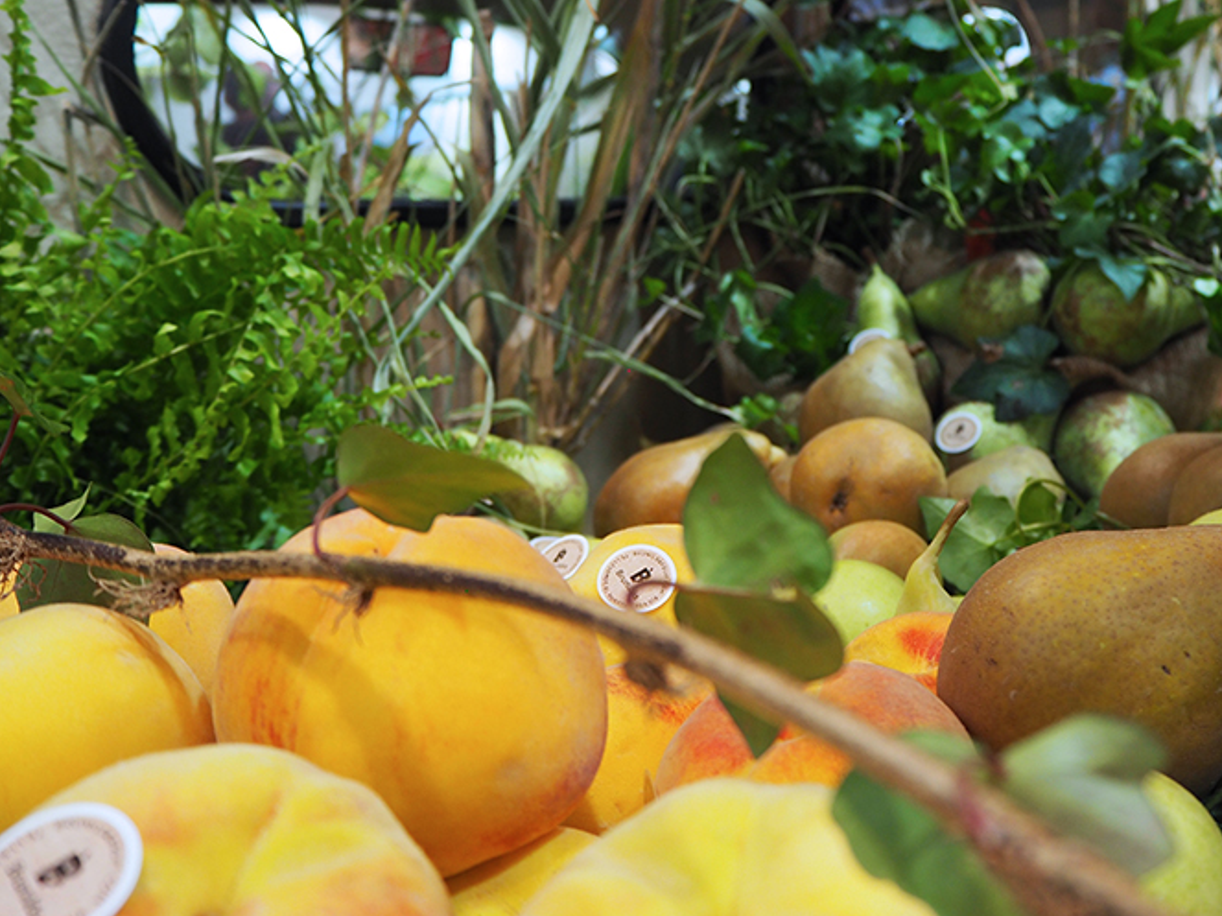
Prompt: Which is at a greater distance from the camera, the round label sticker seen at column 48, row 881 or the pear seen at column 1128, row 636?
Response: The pear.

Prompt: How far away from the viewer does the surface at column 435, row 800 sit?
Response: 10.1 in.

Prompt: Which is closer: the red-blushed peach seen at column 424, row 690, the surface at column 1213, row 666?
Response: The red-blushed peach seen at column 424, row 690.

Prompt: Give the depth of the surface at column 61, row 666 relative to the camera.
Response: 10.5 in.

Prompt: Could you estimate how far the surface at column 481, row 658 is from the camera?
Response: 10.2 in.

